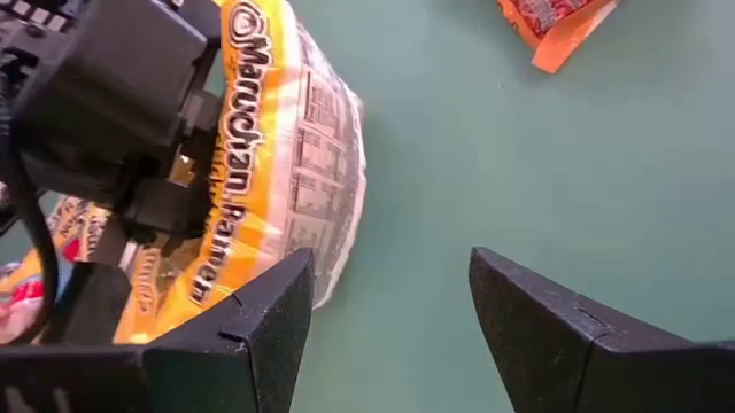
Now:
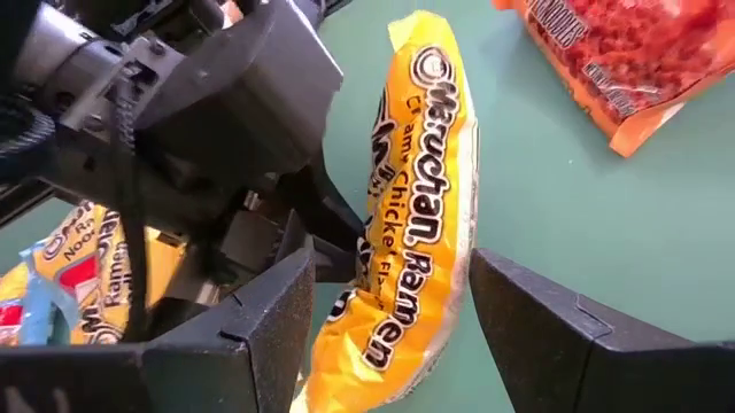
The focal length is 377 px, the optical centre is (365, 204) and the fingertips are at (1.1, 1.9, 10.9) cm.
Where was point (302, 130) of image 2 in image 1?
[153, 106]
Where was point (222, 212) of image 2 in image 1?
[130, 183]
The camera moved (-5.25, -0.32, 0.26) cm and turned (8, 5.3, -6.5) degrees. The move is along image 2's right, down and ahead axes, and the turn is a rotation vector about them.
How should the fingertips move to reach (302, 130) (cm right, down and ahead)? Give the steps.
Same point in image 1: (153, 106)
Lens distortion: small
Without the rotation = (153, 106) rotated by (-8, -5.3, 6.5) degrees = (122, 131)
Disparity in x = 122 - 302 = -180 px
Pixels from centre = 122 - 365 = -243 px
Depth = (focal length × move right - pixels from centre × move ahead) / disparity = (377 × (-5.25) - (-243) × 0.26) / (-180) = (-1979.25 - (-63.18)) / (-180) = -1916.07 / (-180) = 10.6 cm
Right of the camera = (x - centre x) × depth / focal length = (302 - 365) × 10.6 / 377 = -1.8 cm
Down from the camera = (y - centre y) × depth / focal length = (130 - 204) × 10.6 / 377 = -2.1 cm
From the fingertips = (right, down, depth) - fingertips = (-1.8, -2.1, 10.6) - (1.1, 1.9, 10.9) = (-2.9, -4.0, -0.3) cm
Between the fingers? no
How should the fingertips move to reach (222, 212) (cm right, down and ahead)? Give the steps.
Same point in image 1: (130, 183)
Lens distortion: small
Without the rotation = (130, 183) rotated by (-8, -5.3, 6.5) degrees = (81, 206)
Disparity in x = 81 - 222 = -141 px
Pixels from centre = 81 - 365 = -284 px
Depth = (focal length × move right - pixels from centre × move ahead) / disparity = (377 × (-5.25) - (-284) × 0.26) / (-141) = (-1979.25 - (-73.84)) / (-141) = -1905.41 / (-141) = 13.5 cm
Right of the camera = (x - centre x) × depth / focal length = (222 - 365) × 13.5 / 377 = -5.1 cm
Down from the camera = (y - centre y) × depth / focal length = (212 - 204) × 13.5 / 377 = 0.3 cm
From the fingertips = (right, down, depth) - fingertips = (-5.1, 0.3, 13.5) - (1.1, 1.9, 10.9) = (-6.2, -1.6, 2.6) cm
Between the fingers? no
